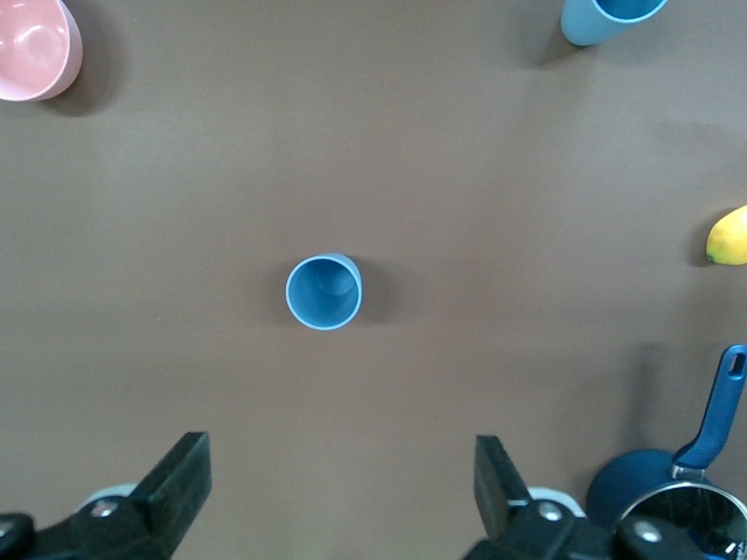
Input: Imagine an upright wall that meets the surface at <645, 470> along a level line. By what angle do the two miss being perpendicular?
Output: Approximately 84°
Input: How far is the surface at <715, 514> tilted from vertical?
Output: Approximately 61°
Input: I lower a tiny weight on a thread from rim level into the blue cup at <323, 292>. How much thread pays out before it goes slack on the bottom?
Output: Approximately 9.9 cm
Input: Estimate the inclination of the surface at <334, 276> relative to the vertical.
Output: Approximately 84°
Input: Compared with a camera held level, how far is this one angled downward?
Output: Approximately 79°
